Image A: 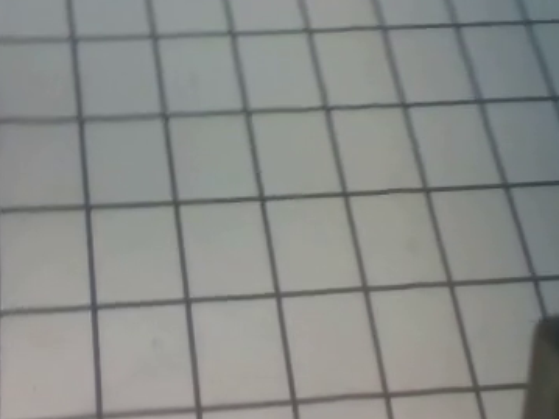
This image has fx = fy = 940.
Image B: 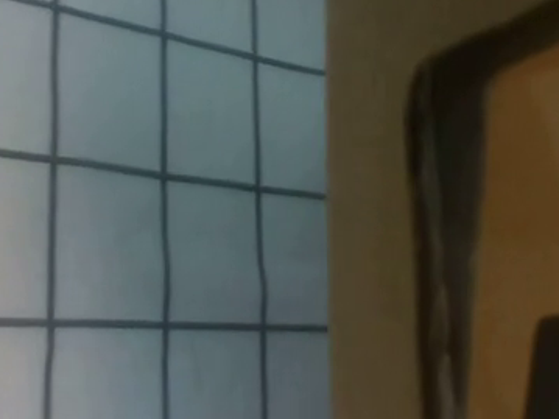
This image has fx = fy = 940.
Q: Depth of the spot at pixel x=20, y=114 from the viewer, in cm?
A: Approx. 27.8 centimeters
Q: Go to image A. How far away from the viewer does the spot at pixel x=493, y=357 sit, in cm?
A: Approx. 42.2 centimeters
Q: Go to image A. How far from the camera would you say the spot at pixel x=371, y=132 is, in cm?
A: Approx. 46.7 centimeters
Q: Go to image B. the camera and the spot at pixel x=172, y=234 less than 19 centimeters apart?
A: No
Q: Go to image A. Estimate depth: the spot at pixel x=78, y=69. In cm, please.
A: Approx. 45.7 centimeters
